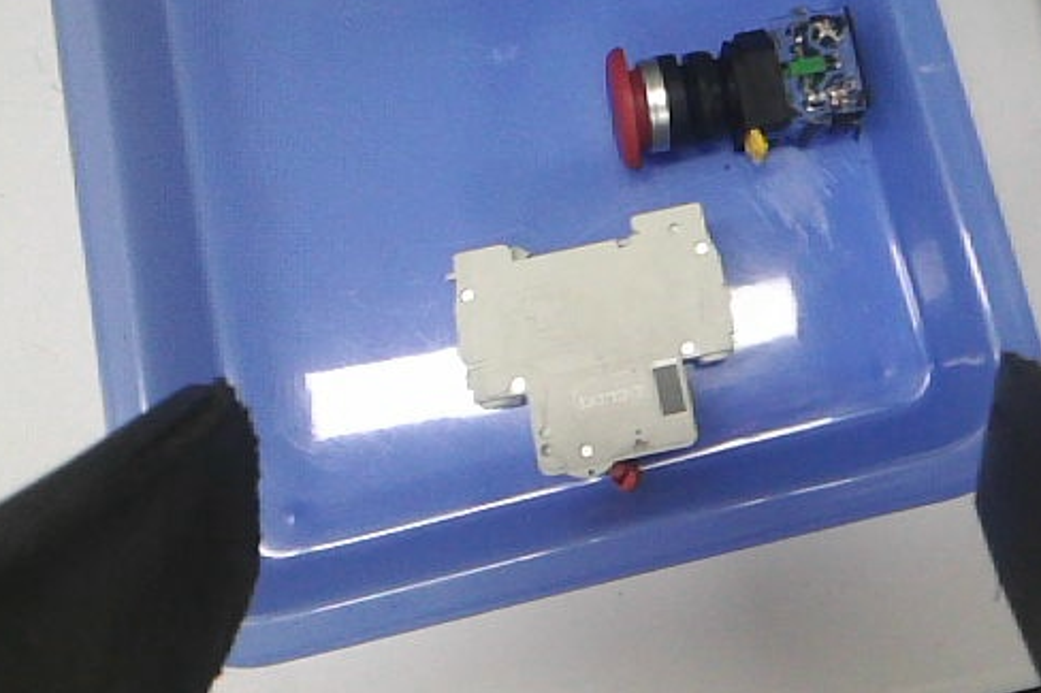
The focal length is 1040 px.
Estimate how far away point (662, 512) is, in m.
0.300
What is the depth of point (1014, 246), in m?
0.333
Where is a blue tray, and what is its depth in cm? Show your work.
Pixel: (293, 146)
Edges: (84, 218), (935, 10)
Apparent span = √((935 − 84)² + (218 − 10)²) = 876 px
Real span ≈ 26.2 cm
Distance = focal length × real span ÷ apparent span = 1040 × 26.2 ÷ 876 = 31.1 cm
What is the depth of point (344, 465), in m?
0.324
